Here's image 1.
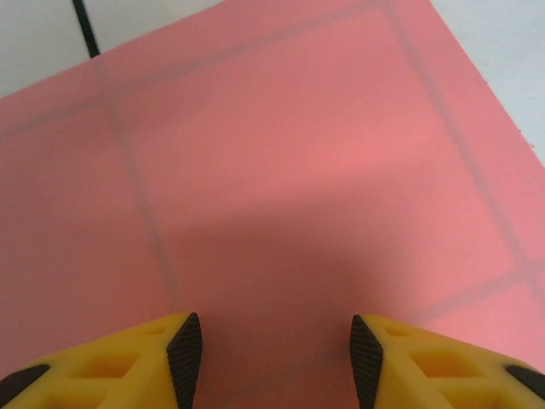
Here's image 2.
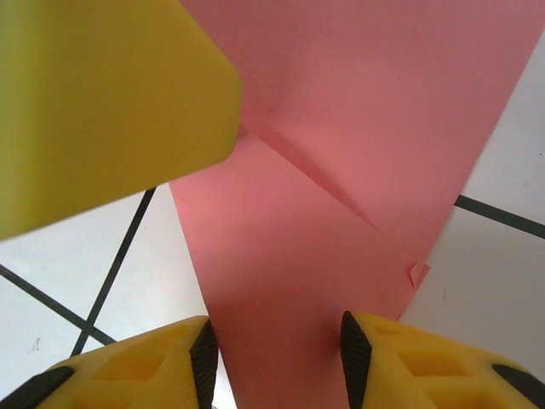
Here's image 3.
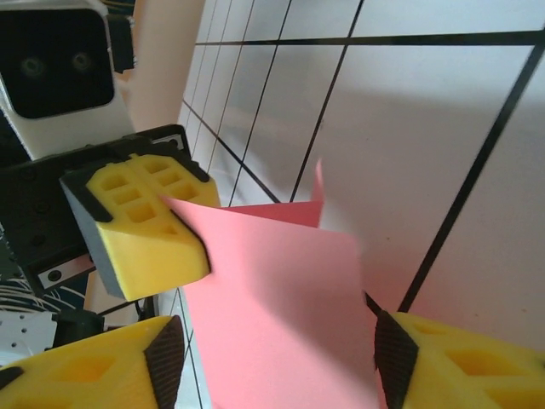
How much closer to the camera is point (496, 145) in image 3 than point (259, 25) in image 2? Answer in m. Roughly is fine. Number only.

0.04

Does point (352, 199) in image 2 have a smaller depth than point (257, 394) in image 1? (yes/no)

no

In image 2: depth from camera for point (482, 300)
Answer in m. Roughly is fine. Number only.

0.10

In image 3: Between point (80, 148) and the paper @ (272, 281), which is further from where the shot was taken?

point (80, 148)

